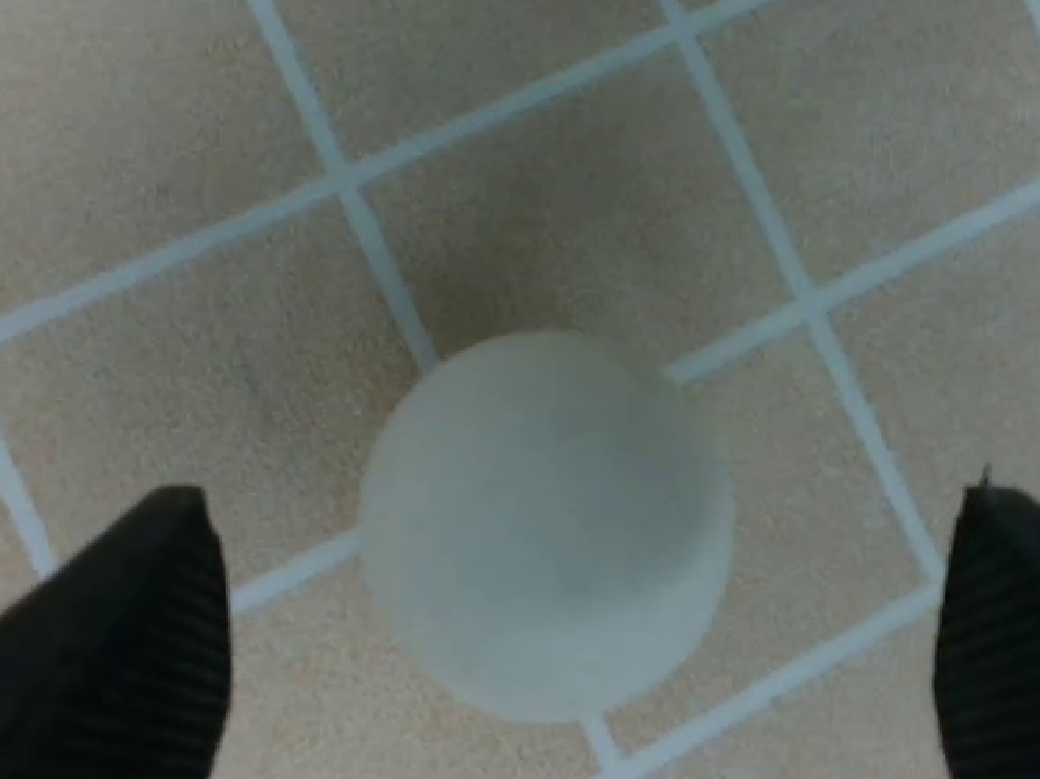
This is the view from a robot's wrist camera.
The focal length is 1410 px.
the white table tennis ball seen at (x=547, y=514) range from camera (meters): 0.14
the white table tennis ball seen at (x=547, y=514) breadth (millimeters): 40
